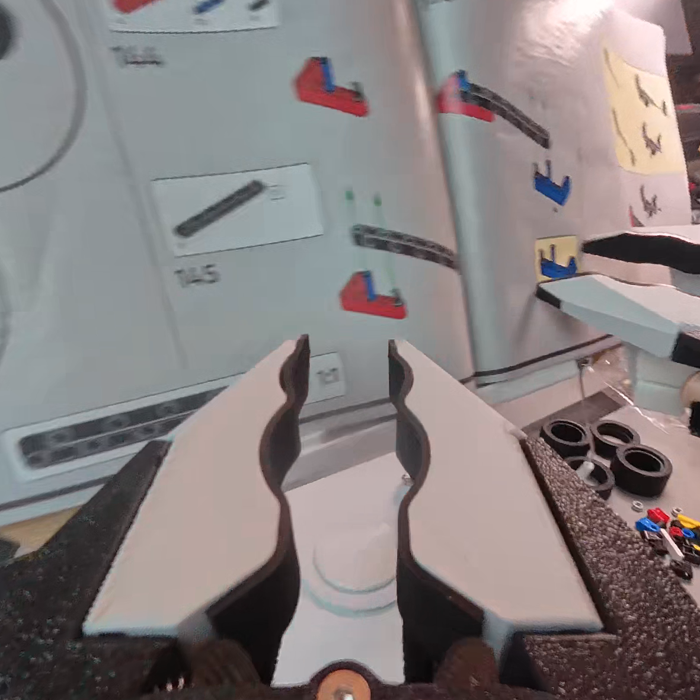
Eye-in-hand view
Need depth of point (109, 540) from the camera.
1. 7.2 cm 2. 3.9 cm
1
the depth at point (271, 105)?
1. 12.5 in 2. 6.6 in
2
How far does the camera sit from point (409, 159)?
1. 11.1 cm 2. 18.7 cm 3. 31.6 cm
2
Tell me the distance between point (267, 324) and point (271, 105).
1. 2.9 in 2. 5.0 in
1
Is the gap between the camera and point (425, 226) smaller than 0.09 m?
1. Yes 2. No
2
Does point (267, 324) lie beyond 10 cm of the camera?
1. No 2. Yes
2
